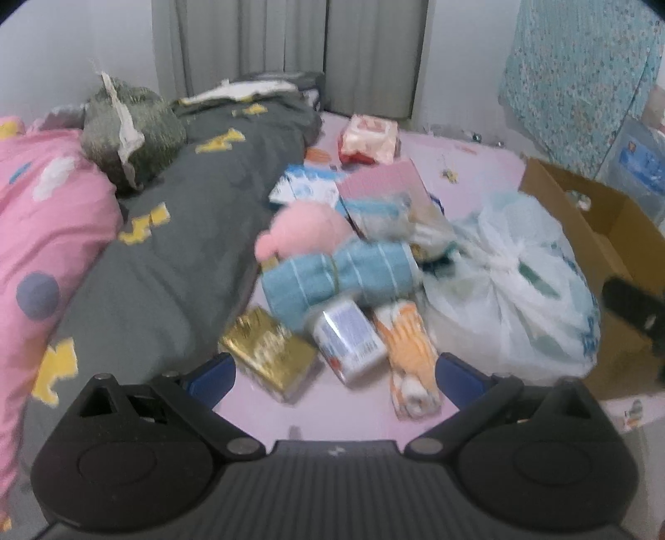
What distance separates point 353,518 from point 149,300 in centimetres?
24.7

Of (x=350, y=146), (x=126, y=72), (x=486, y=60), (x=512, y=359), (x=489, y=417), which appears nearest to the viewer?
(x=489, y=417)

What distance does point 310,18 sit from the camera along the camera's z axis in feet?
5.698

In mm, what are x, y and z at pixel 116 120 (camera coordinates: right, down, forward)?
(-342, -250, 345)

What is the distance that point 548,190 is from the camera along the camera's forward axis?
36.9 cm

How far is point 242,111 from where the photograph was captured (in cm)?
49.1

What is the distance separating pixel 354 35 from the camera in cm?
179.4

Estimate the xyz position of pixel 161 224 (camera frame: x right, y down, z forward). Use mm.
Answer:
(-181, -59, 283)

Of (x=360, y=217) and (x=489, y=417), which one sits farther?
(x=360, y=217)

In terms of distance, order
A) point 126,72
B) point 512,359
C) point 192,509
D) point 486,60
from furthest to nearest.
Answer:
point 126,72, point 486,60, point 512,359, point 192,509

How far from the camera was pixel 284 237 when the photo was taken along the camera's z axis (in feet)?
0.958

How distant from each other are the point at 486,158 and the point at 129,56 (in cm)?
297.3

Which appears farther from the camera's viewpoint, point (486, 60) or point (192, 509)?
point (486, 60)

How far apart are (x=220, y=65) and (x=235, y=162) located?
253.4 centimetres

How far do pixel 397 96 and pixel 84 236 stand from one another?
243.4 centimetres

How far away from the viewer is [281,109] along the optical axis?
0.536m

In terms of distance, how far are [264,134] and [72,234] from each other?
326mm

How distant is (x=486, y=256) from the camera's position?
287mm

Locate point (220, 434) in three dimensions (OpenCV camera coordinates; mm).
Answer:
(-27, 36, 63)

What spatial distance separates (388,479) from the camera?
50mm

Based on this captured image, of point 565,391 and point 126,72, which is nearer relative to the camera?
point 565,391

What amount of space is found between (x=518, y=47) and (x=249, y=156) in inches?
81.89

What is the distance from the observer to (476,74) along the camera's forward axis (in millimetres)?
1633
